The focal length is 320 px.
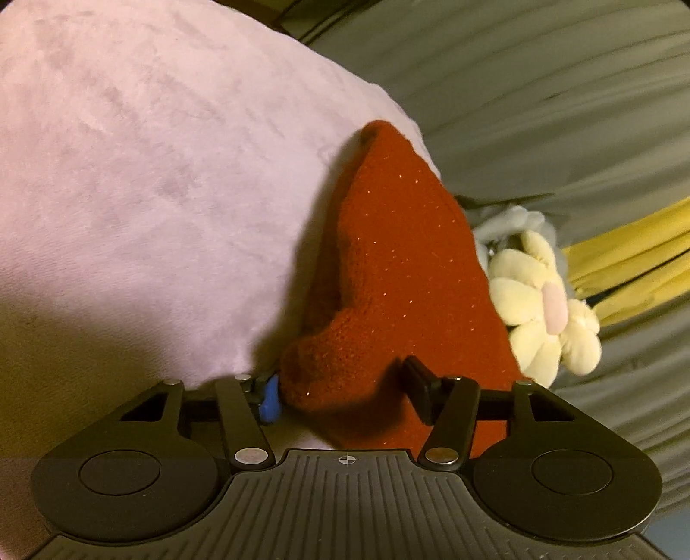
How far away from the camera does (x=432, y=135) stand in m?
1.070

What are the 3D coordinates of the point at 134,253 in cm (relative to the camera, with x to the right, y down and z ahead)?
(-8.0, -1.2, 10.2)

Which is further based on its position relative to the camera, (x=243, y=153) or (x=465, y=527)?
(x=243, y=153)

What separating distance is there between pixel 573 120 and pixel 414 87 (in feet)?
2.008

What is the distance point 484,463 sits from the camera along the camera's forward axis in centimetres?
5.6

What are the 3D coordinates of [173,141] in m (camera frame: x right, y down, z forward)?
(-0.085, -0.070, 0.128)

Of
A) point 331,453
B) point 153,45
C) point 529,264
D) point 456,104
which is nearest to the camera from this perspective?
point 331,453

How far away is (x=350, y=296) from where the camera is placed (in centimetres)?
13.9

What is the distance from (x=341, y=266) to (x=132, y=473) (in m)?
0.121

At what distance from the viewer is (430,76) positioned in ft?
3.316

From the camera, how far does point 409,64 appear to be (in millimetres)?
1036

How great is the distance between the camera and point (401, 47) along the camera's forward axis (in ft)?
3.378

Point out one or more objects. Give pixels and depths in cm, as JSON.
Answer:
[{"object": "pale pink plush bed cover", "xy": [151, 194], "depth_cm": 11.3}]

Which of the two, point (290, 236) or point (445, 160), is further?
point (445, 160)

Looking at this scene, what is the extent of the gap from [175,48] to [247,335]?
0.182 meters

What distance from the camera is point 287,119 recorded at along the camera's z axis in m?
0.212

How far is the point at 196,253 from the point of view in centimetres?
12.6

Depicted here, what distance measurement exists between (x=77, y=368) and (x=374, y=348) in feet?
0.377
